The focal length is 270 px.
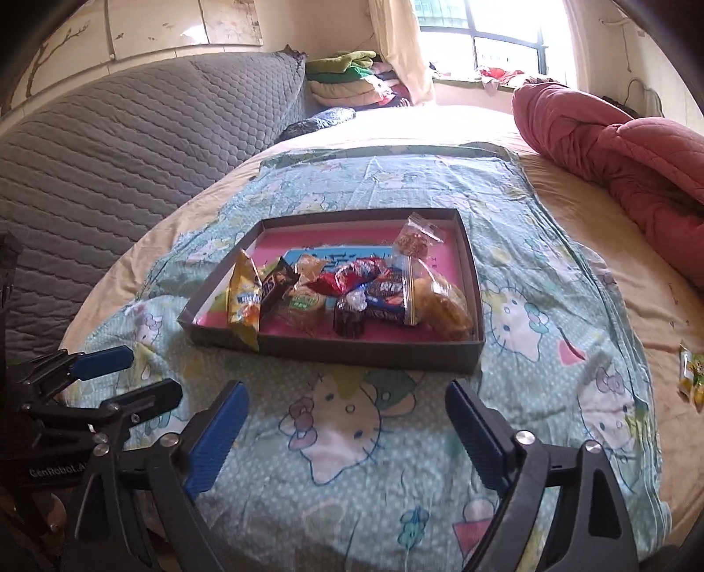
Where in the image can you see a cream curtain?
(403,44)

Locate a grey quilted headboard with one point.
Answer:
(132, 145)

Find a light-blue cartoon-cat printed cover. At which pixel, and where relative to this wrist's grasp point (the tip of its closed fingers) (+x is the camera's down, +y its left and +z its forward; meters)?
(518,307), offset (-0.037, -0.174, 0.110)

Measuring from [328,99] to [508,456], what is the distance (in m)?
2.044

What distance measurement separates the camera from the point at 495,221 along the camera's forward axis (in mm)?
346

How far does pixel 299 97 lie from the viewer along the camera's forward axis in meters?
1.253

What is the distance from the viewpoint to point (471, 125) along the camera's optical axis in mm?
838

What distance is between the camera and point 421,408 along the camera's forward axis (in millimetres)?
185

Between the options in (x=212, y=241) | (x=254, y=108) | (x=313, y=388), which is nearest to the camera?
(x=313, y=388)

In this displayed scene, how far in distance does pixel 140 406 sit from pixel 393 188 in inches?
19.52

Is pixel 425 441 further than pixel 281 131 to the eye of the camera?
No

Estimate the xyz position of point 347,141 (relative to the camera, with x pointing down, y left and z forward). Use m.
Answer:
(-0.576, 0.004, 0.805)

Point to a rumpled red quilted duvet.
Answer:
[616,150]

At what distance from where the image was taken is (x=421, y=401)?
190 millimetres

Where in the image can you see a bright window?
(484, 40)

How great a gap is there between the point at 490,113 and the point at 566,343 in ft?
5.059

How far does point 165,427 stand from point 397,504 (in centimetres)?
20.8

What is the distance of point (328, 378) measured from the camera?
220 millimetres

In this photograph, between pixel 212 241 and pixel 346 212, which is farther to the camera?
pixel 212 241

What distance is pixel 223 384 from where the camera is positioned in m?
0.228

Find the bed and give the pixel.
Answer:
[622, 258]

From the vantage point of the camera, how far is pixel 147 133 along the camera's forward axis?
0.506 m

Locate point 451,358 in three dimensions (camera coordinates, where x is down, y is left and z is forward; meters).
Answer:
(0.038, -0.077, 0.192)
